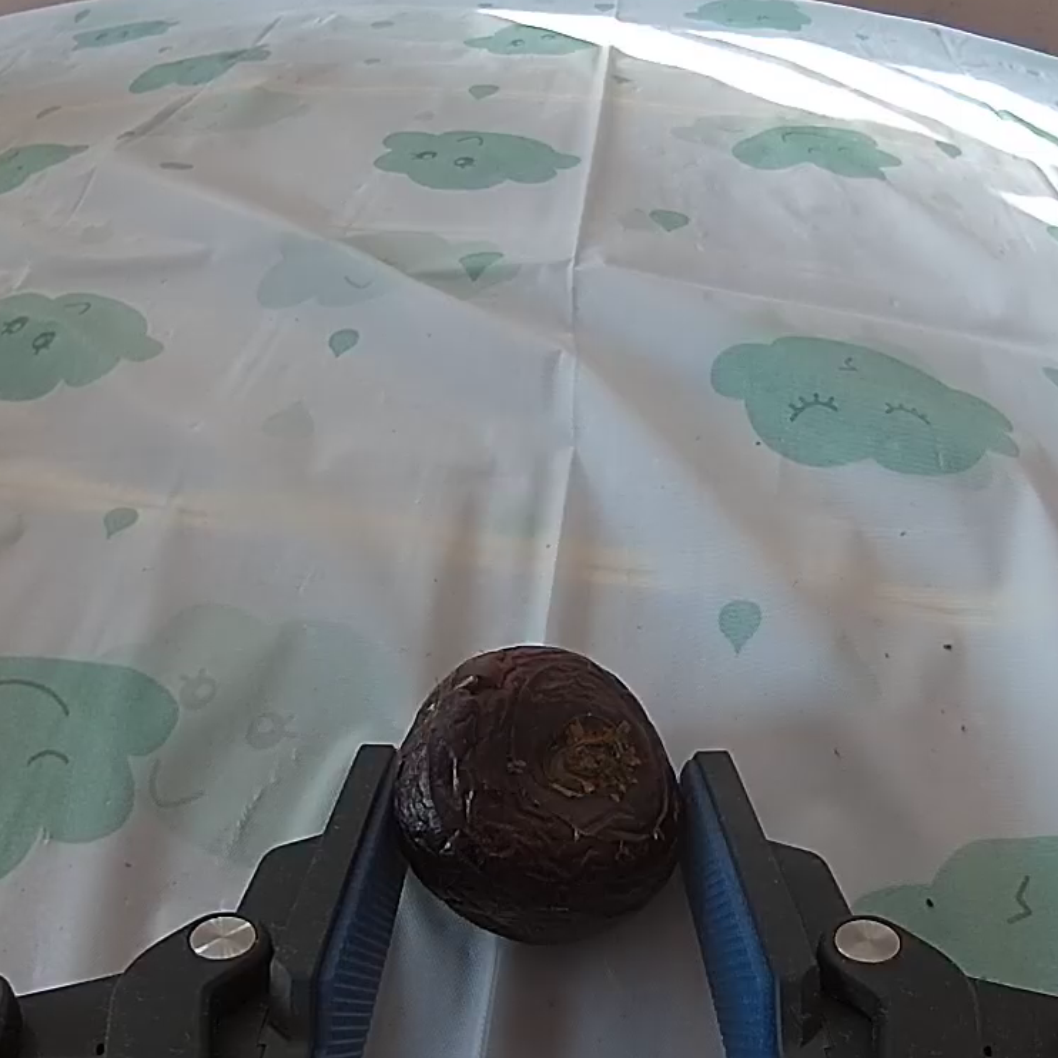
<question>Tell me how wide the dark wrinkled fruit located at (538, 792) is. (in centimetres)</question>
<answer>4 cm</answer>
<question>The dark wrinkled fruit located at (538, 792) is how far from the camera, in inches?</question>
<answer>4 in</answer>
